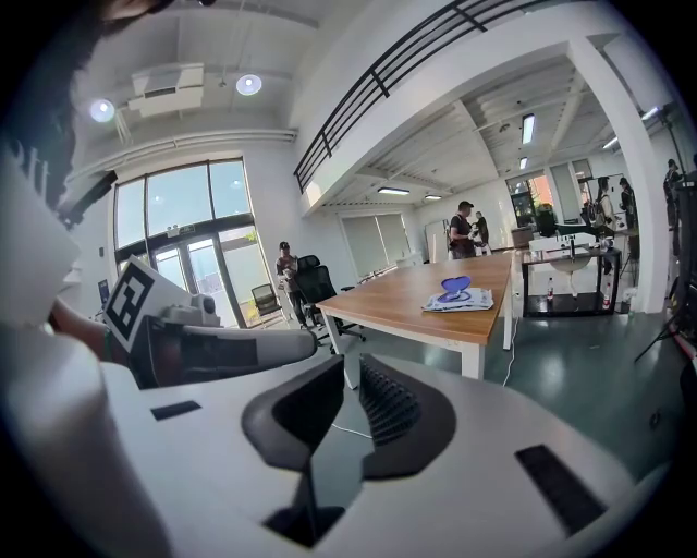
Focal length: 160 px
Question: How far away from the viewer does pixel [407, 271] sit? Report lengths in feet.
Answer: 4 feet.

Question: Pick the nearer of pixel [376, 122] and pixel [212, 247].
Answer: Pixel [376, 122].

Question: Can you tell how much farther the camera is from pixel [387, 220] than from pixel [228, 318]? Report lengths in feet.
Answer: 9 feet.

Question: Can you tell how far pixel [410, 217] is from the camera? Report lengths in feet.
Answer: 21 feet.

